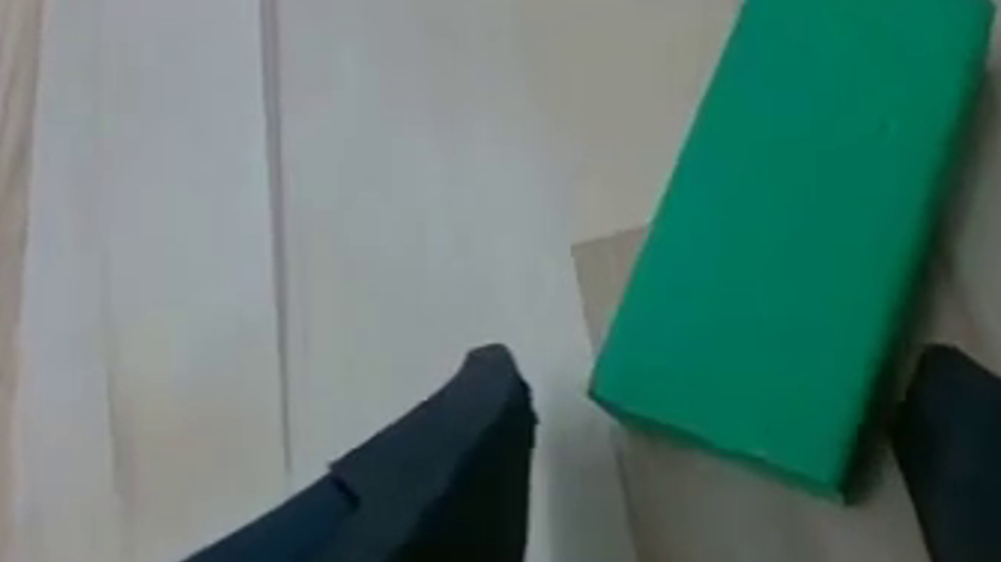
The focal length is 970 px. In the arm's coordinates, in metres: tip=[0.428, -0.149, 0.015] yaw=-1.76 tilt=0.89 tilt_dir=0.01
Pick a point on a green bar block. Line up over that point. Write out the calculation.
Green bar block: at (799, 222)
Spot straight below the gripper: (717, 399)
Offset right in the picture ~ 0.012 m
Offset up in the picture ~ 0.013 m
Picture right, in the arm's axes = (cos(yaw), sin(yaw)) = (cos(-1.76), sin(-1.76)) = (-0.188, -0.982)
Picture up, in the arm's axes = (-sin(yaw), cos(yaw)) = (0.982, -0.188)
Move = offset right * picture right + offset up * picture up = 0.012 * (-0.188, -0.982) + 0.013 * (0.982, -0.188) = (0.011, -0.014) m
New position = tip + move = (0.428, -0.149) + (0.011, -0.014) = (0.439, -0.163) m
Distance to move = sqrt(0.011**2 + (-0.014)**2) = 0.018 m
Lined up already (within 0.02 m)? 0.018 < 0.02, so yes
